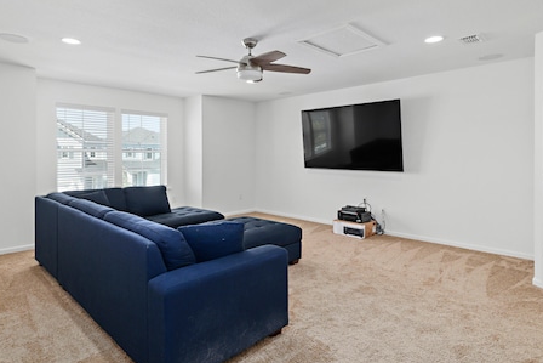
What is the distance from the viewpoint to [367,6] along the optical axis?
8.75 ft

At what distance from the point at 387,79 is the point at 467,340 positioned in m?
3.99

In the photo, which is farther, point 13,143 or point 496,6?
point 13,143

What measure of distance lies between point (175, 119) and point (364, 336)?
5613 millimetres

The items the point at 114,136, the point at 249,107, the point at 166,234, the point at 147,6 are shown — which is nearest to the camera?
the point at 166,234

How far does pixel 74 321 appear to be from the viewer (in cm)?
271

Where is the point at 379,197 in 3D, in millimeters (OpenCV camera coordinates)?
(1820, 249, 5705)

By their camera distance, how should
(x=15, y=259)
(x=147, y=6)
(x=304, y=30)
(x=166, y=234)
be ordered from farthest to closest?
(x=15, y=259) → (x=304, y=30) → (x=147, y=6) → (x=166, y=234)

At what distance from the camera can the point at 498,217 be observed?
4552 millimetres

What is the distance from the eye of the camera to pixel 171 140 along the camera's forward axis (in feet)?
22.3

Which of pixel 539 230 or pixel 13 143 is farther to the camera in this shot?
pixel 13 143

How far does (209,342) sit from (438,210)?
4.21 metres

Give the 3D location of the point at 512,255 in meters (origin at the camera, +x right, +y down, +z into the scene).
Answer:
(3.10, 0.94, 4.45)

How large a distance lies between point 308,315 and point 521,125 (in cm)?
369

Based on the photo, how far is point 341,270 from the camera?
154 inches

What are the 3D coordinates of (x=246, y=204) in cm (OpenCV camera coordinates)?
(-57, 50, 761)

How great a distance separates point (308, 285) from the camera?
345 cm

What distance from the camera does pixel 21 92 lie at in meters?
4.43

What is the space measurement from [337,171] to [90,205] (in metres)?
4.35

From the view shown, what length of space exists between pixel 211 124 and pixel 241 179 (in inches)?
56.5

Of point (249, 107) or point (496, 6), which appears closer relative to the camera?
point (496, 6)

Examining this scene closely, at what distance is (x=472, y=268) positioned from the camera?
399cm

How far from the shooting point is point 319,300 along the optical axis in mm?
3125
